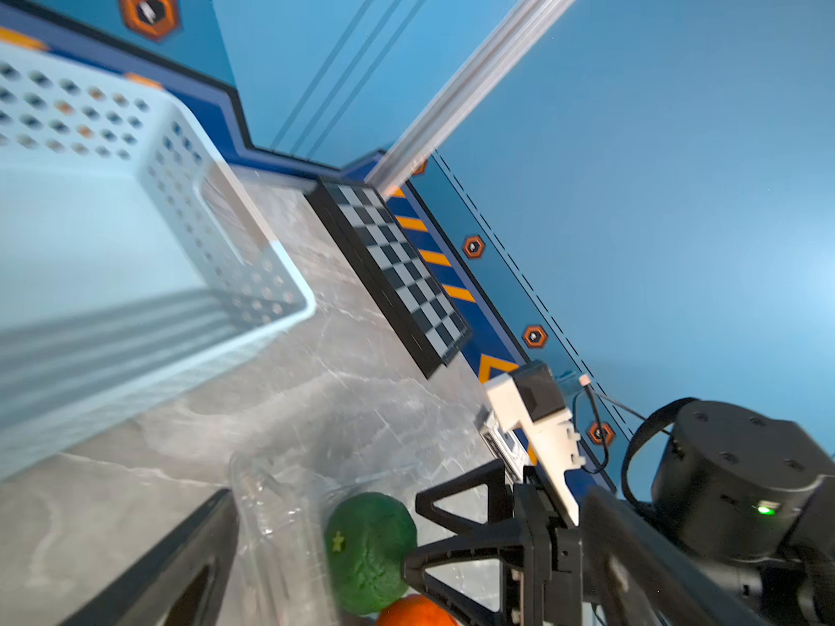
Give the two-axis move, ignoring depth, that centers the gripper on the green fruit @ x=369, y=527. Reply in plain English.
Correction is 33 mm left and 159 mm down.
How far from the camera would you say the green fruit @ x=369, y=527 is? Reply in plain English.
Roughly 254 mm from the viewpoint.
